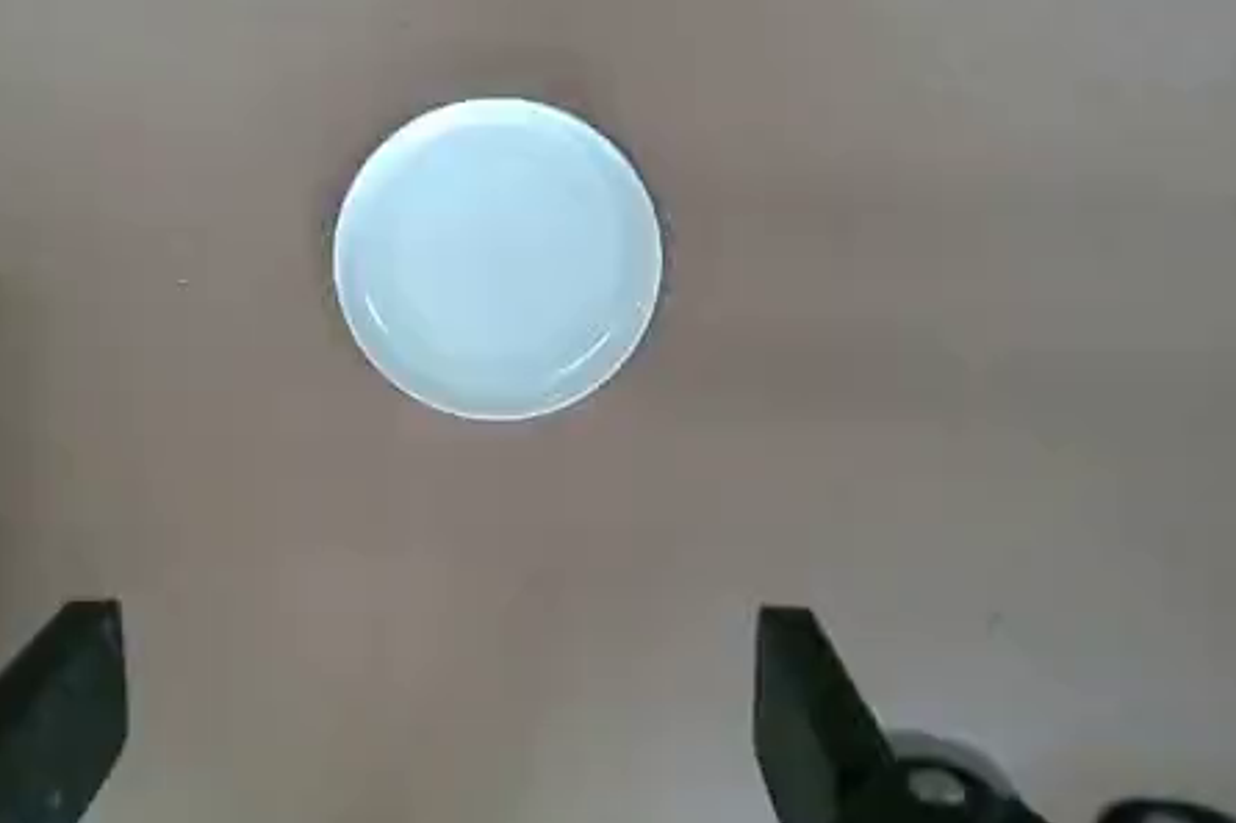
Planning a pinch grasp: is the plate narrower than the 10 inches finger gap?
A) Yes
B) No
A) Yes
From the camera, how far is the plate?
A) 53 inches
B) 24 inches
B) 24 inches
